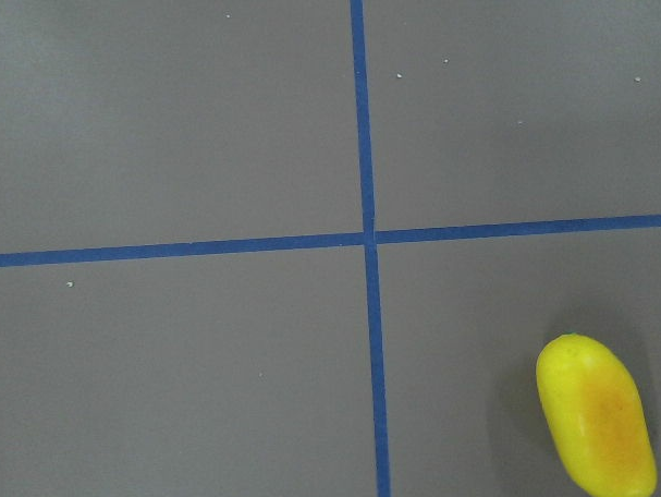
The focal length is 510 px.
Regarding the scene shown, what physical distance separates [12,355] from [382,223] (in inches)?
11.56

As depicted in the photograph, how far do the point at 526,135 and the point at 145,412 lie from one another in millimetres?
356

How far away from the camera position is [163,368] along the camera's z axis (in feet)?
1.240

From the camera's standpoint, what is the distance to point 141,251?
1.261 ft

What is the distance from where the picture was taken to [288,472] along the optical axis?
0.372 meters

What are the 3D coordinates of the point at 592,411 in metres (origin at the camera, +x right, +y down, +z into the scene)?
(0.170, 0.105, 0.325)

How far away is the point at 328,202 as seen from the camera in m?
0.386

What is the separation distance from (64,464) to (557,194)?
42.0 cm

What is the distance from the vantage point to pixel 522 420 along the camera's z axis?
37.5 cm

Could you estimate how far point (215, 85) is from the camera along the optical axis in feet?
1.288

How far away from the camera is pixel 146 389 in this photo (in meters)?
0.377

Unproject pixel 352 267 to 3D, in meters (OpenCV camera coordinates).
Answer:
(0.017, 0.014, 0.383)

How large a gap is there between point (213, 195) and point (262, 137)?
0.058 meters

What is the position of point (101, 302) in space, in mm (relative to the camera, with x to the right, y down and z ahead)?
(-171, 40, 382)

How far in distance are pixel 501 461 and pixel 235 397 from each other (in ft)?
0.662

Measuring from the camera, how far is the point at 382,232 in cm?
38.5

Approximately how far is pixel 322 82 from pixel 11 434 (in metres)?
0.351

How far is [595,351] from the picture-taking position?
33.4 cm
